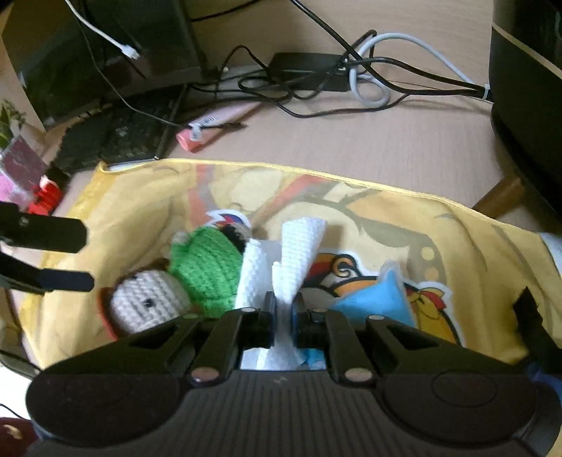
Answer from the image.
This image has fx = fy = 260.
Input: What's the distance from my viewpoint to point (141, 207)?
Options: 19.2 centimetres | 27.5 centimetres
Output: 27.5 centimetres
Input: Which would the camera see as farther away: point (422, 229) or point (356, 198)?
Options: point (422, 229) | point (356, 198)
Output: point (356, 198)
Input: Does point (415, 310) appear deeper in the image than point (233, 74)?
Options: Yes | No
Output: No
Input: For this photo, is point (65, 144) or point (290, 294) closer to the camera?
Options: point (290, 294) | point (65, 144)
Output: point (290, 294)
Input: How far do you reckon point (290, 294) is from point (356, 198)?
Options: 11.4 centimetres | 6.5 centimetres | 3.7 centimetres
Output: 11.4 centimetres
